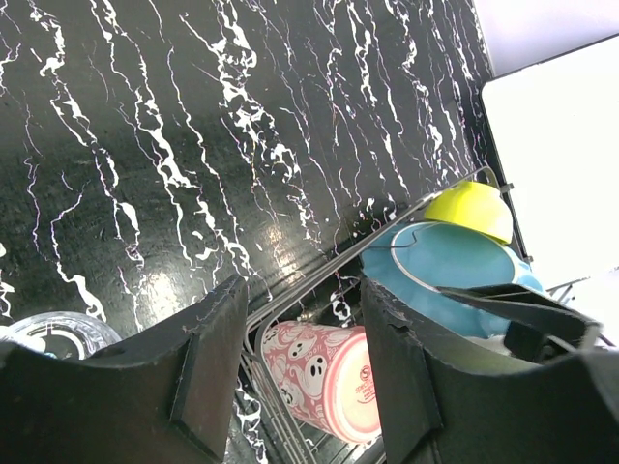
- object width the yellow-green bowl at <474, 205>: 0.09 meters.
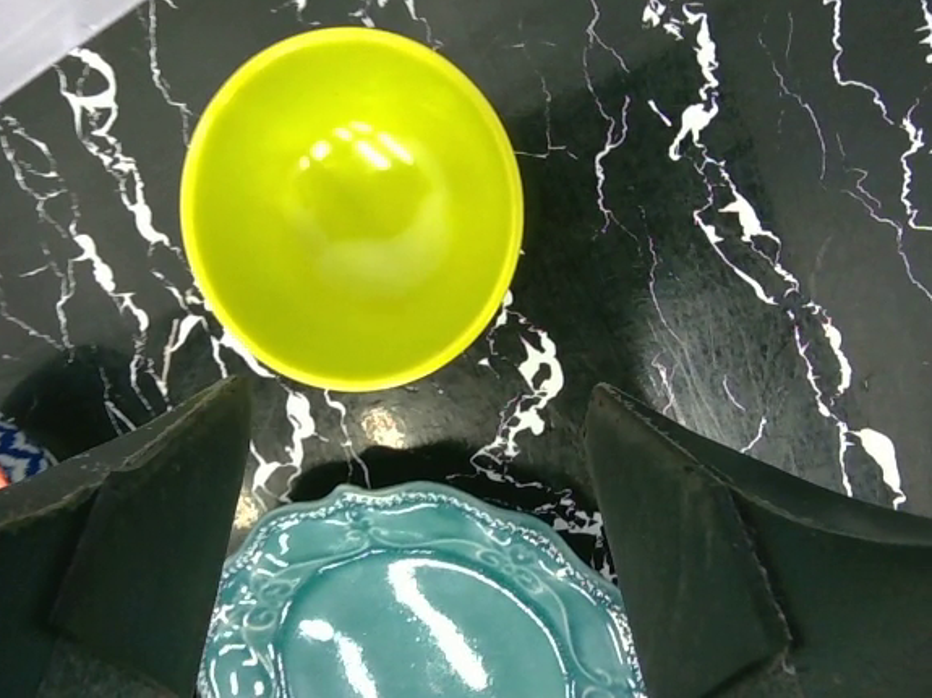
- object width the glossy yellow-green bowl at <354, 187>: 0.11 meters.
